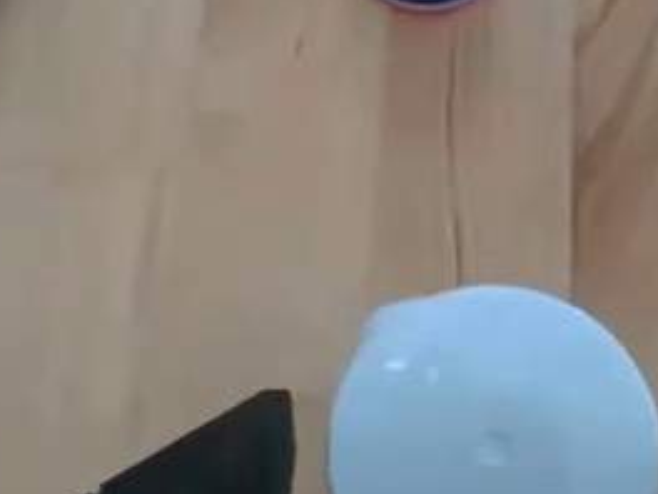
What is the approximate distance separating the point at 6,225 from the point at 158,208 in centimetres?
3.6

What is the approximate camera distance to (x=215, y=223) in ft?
0.640

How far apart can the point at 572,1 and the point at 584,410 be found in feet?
0.462

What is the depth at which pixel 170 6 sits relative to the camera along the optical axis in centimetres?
21.5

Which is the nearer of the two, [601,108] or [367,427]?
[367,427]

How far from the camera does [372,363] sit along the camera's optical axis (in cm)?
9.6

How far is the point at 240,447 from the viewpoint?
8.8 cm

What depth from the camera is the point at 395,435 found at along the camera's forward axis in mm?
92

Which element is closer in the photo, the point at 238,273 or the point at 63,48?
the point at 238,273

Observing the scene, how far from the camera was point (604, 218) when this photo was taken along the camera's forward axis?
184mm

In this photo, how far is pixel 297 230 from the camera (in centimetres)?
19.2

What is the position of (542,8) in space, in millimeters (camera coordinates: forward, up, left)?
(202, 60, -54)

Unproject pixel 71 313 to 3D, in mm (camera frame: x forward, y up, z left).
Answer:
(193, -15, 58)

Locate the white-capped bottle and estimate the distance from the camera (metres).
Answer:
(492, 460), 0.090 metres

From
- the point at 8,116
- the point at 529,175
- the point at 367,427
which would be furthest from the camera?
the point at 8,116

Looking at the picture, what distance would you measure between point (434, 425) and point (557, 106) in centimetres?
12.4

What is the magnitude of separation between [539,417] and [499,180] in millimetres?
106

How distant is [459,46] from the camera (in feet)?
0.661
